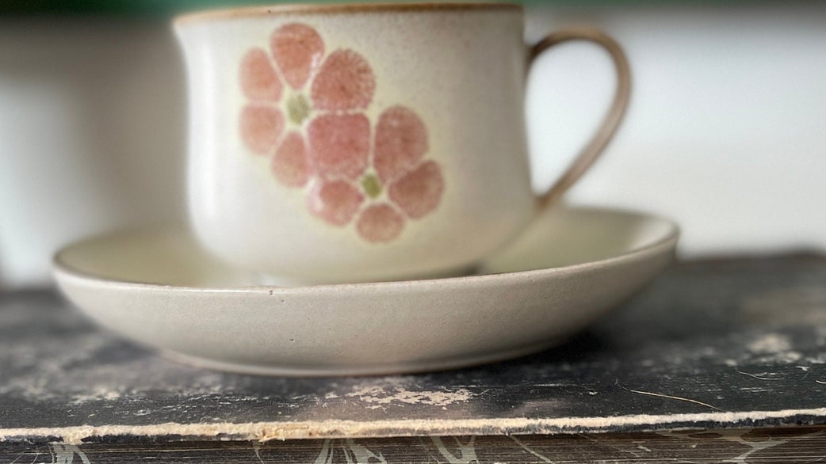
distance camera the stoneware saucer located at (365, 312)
0.346 m
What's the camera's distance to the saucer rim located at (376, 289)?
0.344 m
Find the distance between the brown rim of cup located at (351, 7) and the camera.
0.374 m
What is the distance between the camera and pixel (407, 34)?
0.379 m
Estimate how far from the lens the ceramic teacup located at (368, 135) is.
0.380 m
